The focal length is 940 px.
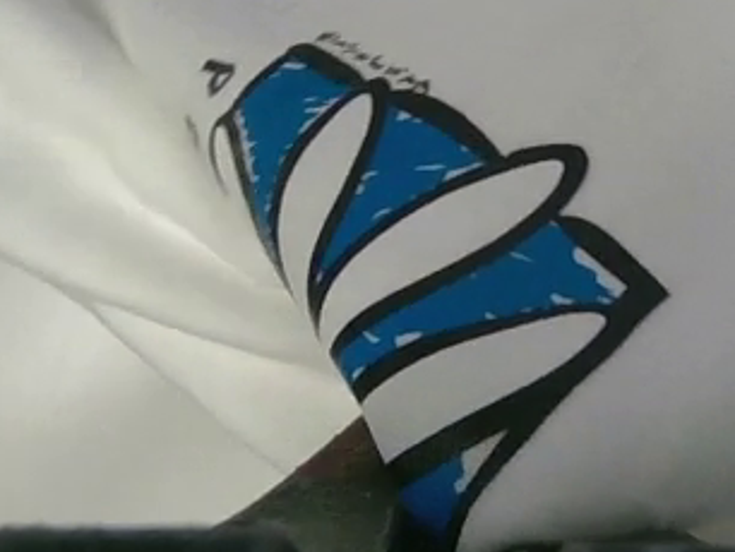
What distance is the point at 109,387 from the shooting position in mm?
568

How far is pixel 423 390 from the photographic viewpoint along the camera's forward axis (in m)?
0.113

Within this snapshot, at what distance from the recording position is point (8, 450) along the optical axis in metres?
0.584

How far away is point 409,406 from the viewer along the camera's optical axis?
0.108 meters

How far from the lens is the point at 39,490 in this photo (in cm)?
57.7

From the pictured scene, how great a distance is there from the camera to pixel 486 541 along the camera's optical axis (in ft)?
0.245

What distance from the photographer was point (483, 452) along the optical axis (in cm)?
9.4

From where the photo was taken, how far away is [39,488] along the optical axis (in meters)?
0.578

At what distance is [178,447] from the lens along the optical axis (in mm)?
556

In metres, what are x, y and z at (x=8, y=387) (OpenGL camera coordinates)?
(-0.209, -0.064, -0.585)
